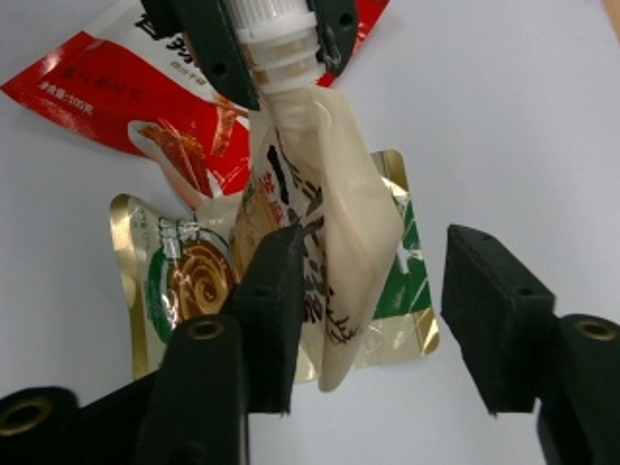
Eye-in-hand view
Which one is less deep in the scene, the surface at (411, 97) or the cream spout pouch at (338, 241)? the cream spout pouch at (338, 241)
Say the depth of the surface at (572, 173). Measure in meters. 0.32 m
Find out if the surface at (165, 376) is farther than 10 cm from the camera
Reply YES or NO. NO
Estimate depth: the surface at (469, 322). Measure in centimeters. 8 cm
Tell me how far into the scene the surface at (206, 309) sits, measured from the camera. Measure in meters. 0.23 m
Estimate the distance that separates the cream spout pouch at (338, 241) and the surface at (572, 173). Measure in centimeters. 32 cm
